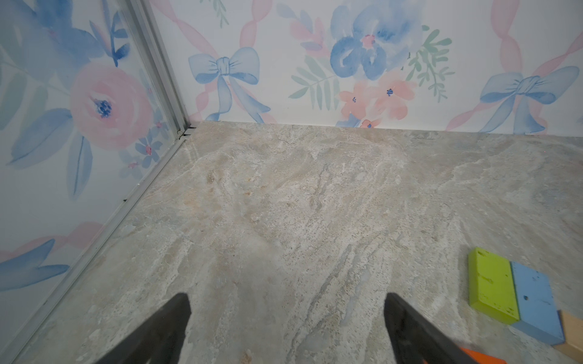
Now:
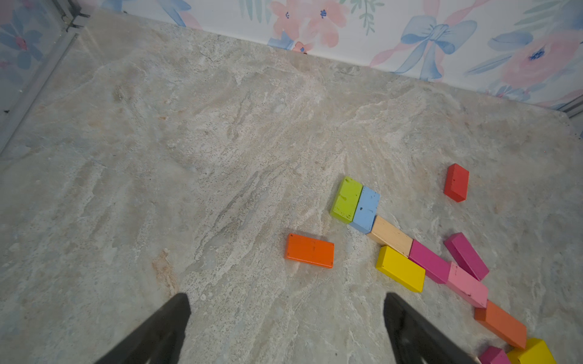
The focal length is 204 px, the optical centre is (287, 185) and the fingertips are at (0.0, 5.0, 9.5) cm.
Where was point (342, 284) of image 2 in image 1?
out of view
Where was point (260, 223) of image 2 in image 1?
[368, 317]
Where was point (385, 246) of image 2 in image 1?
out of view
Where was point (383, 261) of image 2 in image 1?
out of view
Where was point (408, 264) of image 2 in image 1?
out of view
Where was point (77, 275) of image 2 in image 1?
out of view
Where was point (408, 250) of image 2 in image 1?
out of view
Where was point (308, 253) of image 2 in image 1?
out of view
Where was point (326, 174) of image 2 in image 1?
[442, 246]
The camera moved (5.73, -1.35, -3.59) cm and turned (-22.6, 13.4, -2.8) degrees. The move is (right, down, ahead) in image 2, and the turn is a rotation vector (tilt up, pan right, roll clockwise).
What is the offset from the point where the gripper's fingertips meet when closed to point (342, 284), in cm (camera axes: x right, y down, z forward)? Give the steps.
In image 1: out of view, so can't triangulate
Estimated depth: about 25.7 cm
Right of the camera: about 6.9 cm
Down from the camera: about 11.7 cm
From the fingertips = (right, down, depth) - fingertips = (6.9, 11.7, 25.7) - (0.0, 5.0, 9.5) = (6.9, 6.7, 16.2) cm
Between the fingers? no
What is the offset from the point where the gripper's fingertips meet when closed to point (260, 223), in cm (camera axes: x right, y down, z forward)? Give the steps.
In image 1: (368, 317)
Lens distortion: small
With the camera's turn undone = (368, 317) rotated by (22.6, -13.4, 2.8) degrees = (305, 220)
Shift in x = 305 - 260 = 45 px
Pixels from centre = 305 - 287 = 18 px
Depth = (focal length * move right - pixels from centre * move ahead) / shift = (204 * 5.73 - 18 * (-3.59)) / 45 = (1168.92 - (-64.62)) / 45 = 1233.54 / 45 = 27.4 cm
Right of the camera: about -3.7 cm
Down from the camera: about 4.8 cm
From the fingertips = (right, down, depth) - fingertips = (-3.7, 4.8, 27.4) - (0.0, 5.0, 9.5) = (-3.7, -0.2, 17.9) cm
Between the fingers? no
